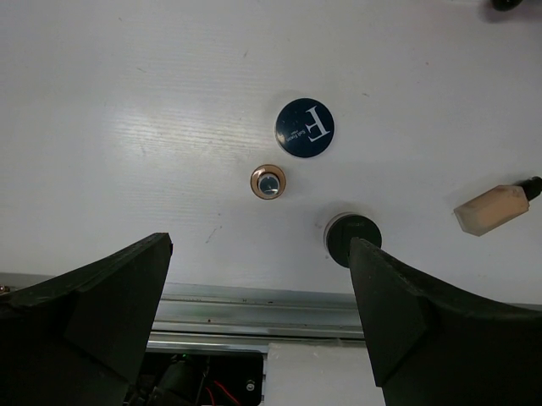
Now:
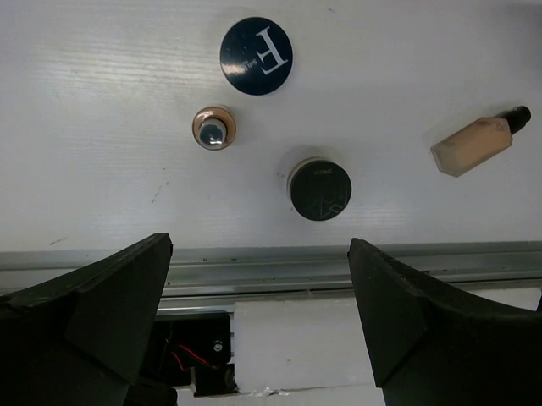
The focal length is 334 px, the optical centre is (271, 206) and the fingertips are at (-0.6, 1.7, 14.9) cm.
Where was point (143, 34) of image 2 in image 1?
[216, 107]
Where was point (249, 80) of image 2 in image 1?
[297, 146]
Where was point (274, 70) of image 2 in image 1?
[319, 138]
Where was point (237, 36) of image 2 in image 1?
[290, 112]
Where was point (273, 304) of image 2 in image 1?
[304, 348]
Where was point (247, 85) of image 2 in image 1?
[296, 149]
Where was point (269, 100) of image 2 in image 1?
[313, 162]
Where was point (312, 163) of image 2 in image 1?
[347, 217]
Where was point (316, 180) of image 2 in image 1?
[350, 231]
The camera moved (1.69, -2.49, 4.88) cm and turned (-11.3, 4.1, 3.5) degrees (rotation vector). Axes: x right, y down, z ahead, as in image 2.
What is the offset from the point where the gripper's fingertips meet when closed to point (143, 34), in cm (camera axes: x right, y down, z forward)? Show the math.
Match in image 1: (216, 107)
Lens distortion: small
With the camera's turn undone = (216, 107) rotated by (11.3, -4.1, -3.5) degrees = (177, 32)
Parallax in x = 177 - 143 = 34 px
Pixels from centre = 177 - 271 = -94 px
Depth = (focal length * move right - pixels from centre * move ahead) / parallax = (334 * 1.69 - (-94) * 4.88) / 34 = (564.46 - (-458.72)) / 34 = 1023.18 / 34 = 30.1 cm
Right of the camera ≈ -11.6 cm
Down from the camera ≈ -15.8 cm
Offset = (right, down, depth) - fingertips = (-11.6, -15.8, 30.1) - (-0.6, 1.7, 14.9) = (-11.0, -17.5, 15.2) cm
Between the fingers? no
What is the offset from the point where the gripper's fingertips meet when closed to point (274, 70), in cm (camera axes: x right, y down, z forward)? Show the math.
Match in image 1: (319, 138)
Lens distortion: small
With the camera's turn undone = (319, 138) rotated by (11.3, -4.1, -3.5) degrees = (290, 64)
Parallax in x = 290 - 274 = 16 px
Pixels from centre = 290 - 271 = 19 px
Depth = (focal length * move right - pixels from centre * move ahead) / parallax = (334 * 1.69 - 19 * 4.88) / 16 = (564.46 - 92.72) / 16 = 471.74 / 16 = 29.5 cm
Right of the camera = (x - centre x) * depth / focal length = (274 - 271) * 29.5 / 334 = 0.3 cm
Down from the camera = (y - centre y) * depth / focal length = (70 - 206) * 29.5 / 334 = -12.0 cm
Offset = (right, down, depth) - fingertips = (0.3, -12.0, 29.5) - (-0.6, 1.7, 14.9) = (0.9, -13.7, 14.6) cm
Between the fingers? no
